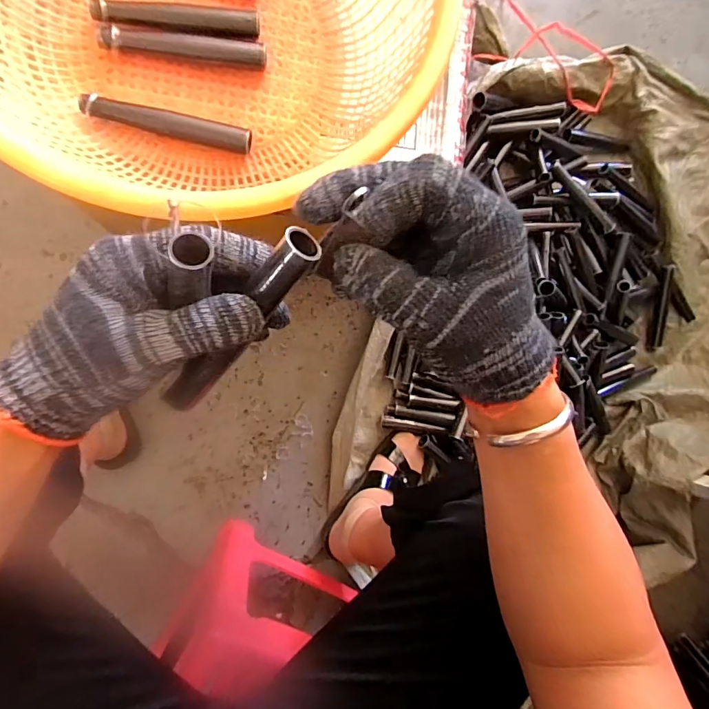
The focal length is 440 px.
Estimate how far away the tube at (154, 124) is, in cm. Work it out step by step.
Opposite edges: (78, 103), (251, 143)
Physical span ≈ 16.5 cm
Span in pixels = √((251 − 78)² + (143 − 103)²) = 178 px
Distance = focal length × physical span / span in pixels = 440 × 16.5 / 178 = 40.8 cm
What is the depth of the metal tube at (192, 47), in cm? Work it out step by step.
Opposite edges: (98, 36), (266, 57)
Physical span ≈ 15.9 cm
Span in pixels = √((266 − 98)² + (57 − 36)²) = 169 px
Distance = focal length × physical span / span in pixels = 440 × 15.9 / 169 = 41.4 cm
